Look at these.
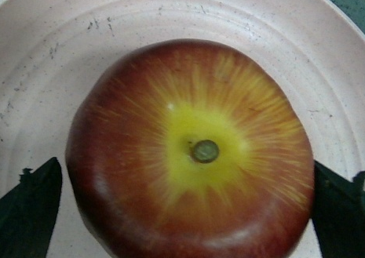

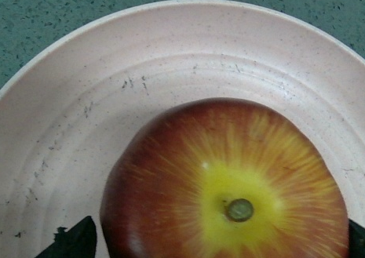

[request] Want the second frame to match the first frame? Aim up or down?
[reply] Down.
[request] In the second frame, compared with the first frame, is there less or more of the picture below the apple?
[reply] Less.
